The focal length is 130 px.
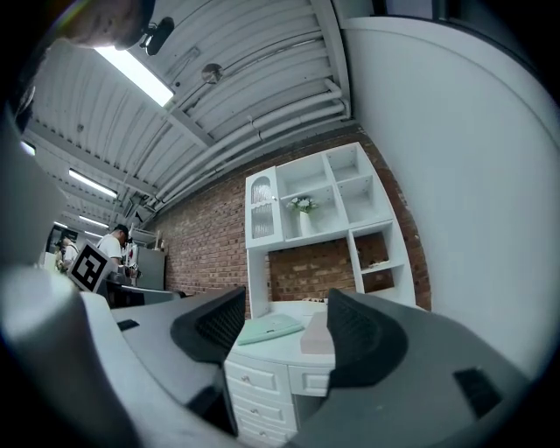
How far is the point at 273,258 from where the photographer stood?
1179 mm

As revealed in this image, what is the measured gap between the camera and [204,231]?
1.657 metres

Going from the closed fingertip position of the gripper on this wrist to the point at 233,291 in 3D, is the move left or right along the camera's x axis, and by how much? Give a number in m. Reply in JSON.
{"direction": "left", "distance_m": 0.028}

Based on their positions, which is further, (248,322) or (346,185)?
(346,185)

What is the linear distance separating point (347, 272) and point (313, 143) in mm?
1384

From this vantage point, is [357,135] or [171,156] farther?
[171,156]

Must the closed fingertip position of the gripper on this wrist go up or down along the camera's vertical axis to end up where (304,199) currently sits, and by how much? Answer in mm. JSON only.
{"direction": "up", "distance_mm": 232}

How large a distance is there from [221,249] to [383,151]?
76.84 inches

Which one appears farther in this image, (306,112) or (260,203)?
(306,112)

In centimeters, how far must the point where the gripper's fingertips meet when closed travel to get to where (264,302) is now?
102.2

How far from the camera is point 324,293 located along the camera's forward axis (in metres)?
0.937

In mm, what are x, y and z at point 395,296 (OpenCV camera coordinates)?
(738, 467, 659)

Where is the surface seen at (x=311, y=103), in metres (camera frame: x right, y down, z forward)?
(0.268, -1.190, 1.006)

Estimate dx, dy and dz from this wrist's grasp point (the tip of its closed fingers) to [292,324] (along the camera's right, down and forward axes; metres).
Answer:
(0.054, 0.456, 0.485)

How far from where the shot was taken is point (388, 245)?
74.3 cm

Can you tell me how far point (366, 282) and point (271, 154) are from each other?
1.704m

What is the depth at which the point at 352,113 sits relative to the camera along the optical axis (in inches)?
45.71

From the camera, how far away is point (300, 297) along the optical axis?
3.266ft

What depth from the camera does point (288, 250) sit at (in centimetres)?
114.7

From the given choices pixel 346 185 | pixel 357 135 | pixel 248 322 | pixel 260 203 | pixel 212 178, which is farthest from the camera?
pixel 212 178

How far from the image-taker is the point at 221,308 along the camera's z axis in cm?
6.1

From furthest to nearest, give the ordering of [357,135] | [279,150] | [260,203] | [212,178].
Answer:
[212,178]
[279,150]
[357,135]
[260,203]

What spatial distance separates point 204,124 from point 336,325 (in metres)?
2.173

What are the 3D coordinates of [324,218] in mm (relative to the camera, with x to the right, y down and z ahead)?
(322, -59, 1019)

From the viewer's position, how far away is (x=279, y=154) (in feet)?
4.990

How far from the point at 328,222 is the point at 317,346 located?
808mm

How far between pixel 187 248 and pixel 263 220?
1.563 meters
